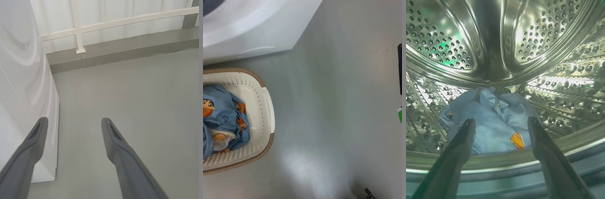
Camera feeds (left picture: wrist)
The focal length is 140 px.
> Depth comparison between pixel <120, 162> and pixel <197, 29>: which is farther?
pixel <197, 29>
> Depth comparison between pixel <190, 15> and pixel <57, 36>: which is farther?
pixel <190, 15>
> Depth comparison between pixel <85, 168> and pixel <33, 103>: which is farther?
pixel <85, 168>
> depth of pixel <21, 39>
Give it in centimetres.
~31.5 cm
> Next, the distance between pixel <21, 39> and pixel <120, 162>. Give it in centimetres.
~36.4 cm
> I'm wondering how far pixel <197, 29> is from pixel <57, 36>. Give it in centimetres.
~107.9 cm
